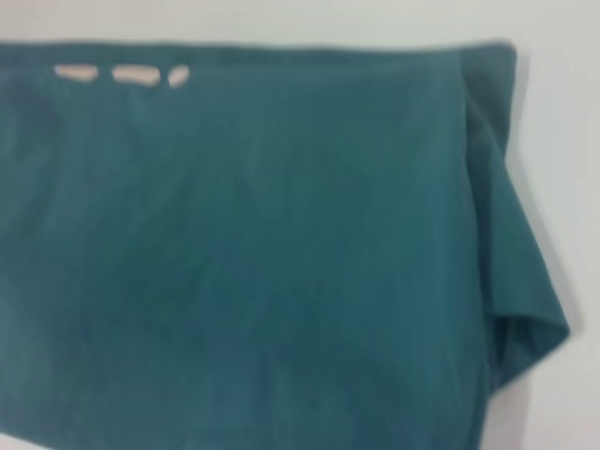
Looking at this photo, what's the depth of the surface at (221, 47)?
About 35.1 cm.
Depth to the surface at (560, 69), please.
About 29.3 cm.
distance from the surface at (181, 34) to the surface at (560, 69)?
That's roughly 22.4 cm.
